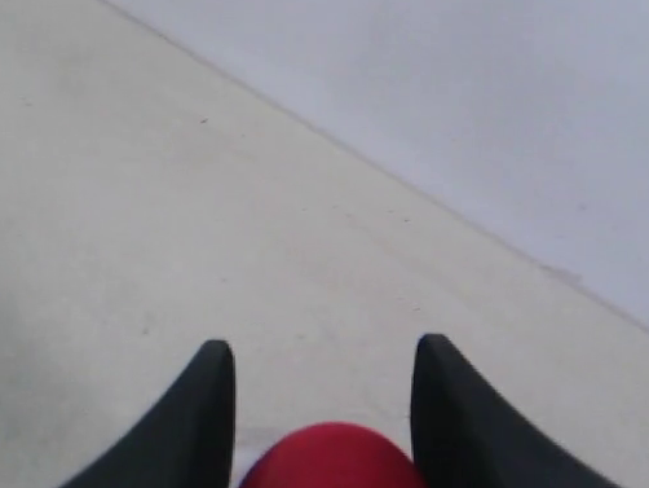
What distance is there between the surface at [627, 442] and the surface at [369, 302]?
17.4 centimetres.

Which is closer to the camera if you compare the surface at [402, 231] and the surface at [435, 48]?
The surface at [435, 48].

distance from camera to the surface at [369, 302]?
43.3 centimetres.

